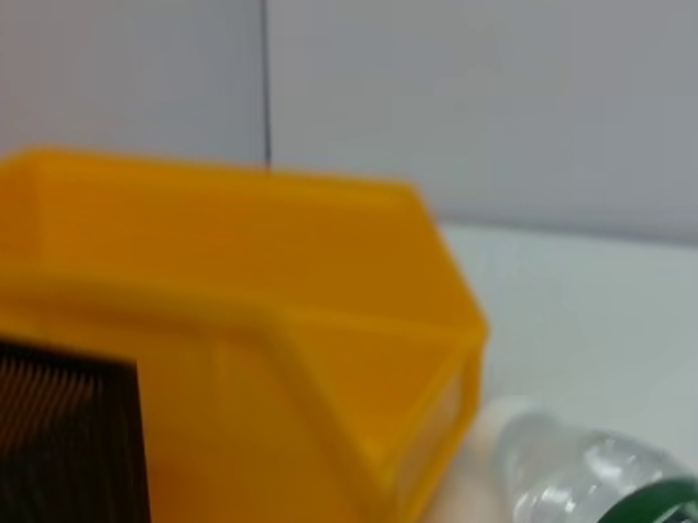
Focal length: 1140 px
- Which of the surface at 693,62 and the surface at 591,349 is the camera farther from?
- The surface at 693,62.
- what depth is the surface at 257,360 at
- 35.3 centimeters.
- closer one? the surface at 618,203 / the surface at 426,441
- The surface at 426,441.
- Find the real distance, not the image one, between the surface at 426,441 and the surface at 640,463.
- 7.3 centimeters.
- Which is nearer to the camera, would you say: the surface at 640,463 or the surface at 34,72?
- The surface at 640,463.
